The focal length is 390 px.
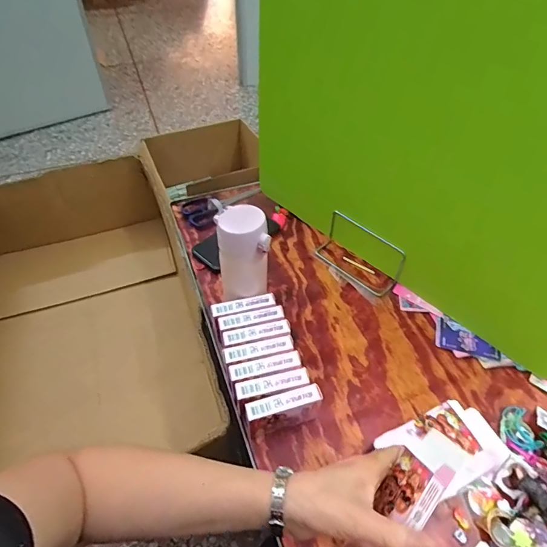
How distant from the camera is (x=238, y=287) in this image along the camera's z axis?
1.829ft

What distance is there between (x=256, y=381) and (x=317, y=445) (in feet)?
0.377

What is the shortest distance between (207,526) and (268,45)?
62.6 cm

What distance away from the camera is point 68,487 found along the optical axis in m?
0.325

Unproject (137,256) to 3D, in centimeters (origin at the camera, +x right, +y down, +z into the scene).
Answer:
(-33.4, -4.1, 96.4)

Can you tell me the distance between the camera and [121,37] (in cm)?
235.4

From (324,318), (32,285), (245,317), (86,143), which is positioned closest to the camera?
(245,317)

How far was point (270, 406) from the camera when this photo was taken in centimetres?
47.0

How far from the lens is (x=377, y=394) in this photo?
21.60 inches

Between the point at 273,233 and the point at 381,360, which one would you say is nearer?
the point at 381,360

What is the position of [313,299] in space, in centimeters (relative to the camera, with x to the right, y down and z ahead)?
(6.6, 4.4, 65.5)

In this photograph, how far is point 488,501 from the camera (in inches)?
17.94

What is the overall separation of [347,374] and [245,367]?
15.8 centimetres

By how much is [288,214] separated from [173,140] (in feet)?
2.046

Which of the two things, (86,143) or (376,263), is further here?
(86,143)

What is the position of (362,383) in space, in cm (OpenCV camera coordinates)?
(12.7, 15.6, 55.8)

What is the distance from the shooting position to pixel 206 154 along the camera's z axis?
131.2 cm

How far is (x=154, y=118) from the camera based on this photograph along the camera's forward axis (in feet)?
6.499

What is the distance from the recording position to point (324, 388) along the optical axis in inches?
21.72

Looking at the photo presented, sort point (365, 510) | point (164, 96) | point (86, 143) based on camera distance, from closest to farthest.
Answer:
point (365, 510)
point (86, 143)
point (164, 96)

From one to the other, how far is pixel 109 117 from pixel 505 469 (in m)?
2.142

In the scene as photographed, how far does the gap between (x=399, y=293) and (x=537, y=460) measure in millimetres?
287

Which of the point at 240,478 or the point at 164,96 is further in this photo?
the point at 164,96
